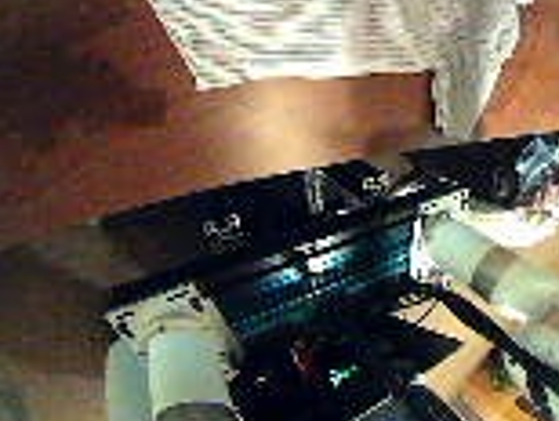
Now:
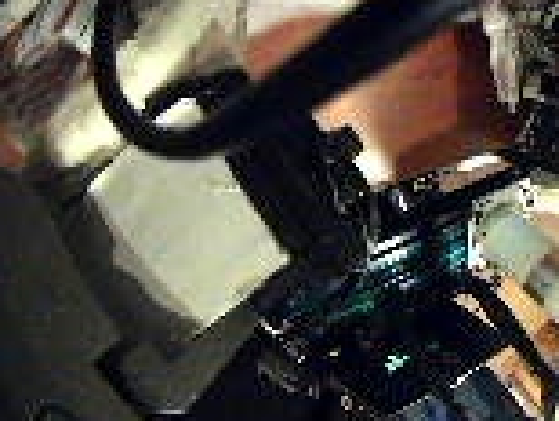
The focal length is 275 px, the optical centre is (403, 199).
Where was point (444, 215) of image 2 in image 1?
[392, 215]
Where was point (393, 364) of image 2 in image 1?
[337, 378]
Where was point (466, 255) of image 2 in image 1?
[408, 262]
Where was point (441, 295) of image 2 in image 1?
[382, 310]
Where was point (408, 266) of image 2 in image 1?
[354, 267]
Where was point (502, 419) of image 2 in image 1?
out of view
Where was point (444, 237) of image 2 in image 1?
[387, 241]
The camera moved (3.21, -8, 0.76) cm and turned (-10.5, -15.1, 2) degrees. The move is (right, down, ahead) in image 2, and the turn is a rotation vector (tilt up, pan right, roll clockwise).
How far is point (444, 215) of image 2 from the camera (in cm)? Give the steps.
Match in image 1: (392, 215)
Lens distortion: small
With the camera's turn undone = (392, 215) rotated by (10.5, 15.1, -2) degrees = (466, 163)
Parallax in y = 163 - 215 = -52 px
Pixels from centre = 163 - 199 = -36 px
Depth = (focal length · move down - pixels from centre · move ahead) / parallax = (275 · (-8) - (-36) · 0.76) / (-52) = (-2200 - (-27.36)) / (-52) = -2172.64 / (-52) = 41.8 cm
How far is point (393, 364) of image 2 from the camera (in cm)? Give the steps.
Match in image 1: (337, 378)
Lens distortion: too large to triangulate
Depth by eye ≈ 44.7 cm
